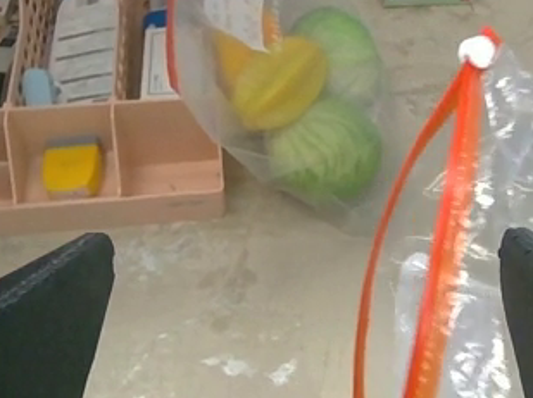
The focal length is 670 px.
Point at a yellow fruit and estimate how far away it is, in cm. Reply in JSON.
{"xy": [282, 81], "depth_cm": 52.6}
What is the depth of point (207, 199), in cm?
55.4
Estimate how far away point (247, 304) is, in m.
0.533
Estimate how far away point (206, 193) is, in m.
0.547
